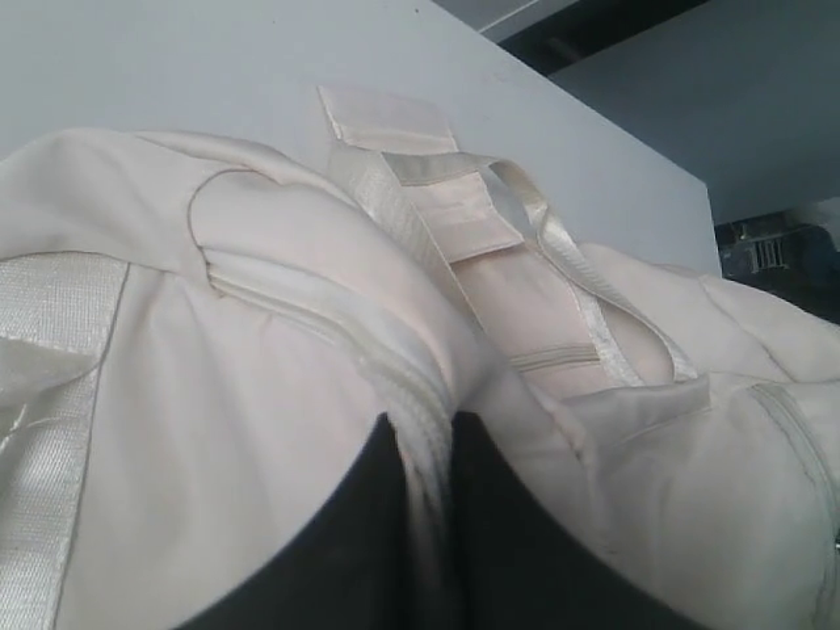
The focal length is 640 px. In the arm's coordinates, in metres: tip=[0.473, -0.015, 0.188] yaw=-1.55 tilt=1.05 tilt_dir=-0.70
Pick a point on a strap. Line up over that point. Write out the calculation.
Strap: at (59, 301)
Where the gripper would land: (88, 487)
Gap right in the picture: about -0.016 m
Gap up in the picture: about 0.060 m
Picture right, in the arm's axes = (cos(yaw), sin(yaw)) = (cos(-1.55), sin(-1.55)) = (0.021, -1.000)
Picture up, in the arm's axes = (-sin(yaw), cos(yaw)) = (1.000, 0.021)
Move = gap right * picture right + gap up * picture up = -0.016 * (0.021, -1.000) + 0.060 * (1.000, 0.021) = (0.060, 0.017) m
Target = tip + move = (0.473, -0.015) + (0.060, 0.017) = (0.533, 0.002) m
Distance to move = sqrt(0.060^2 + 0.017^2) = 0.062 m
Lined up to begin with (within 0.02 m)? 0.062 >= 0.02, so no
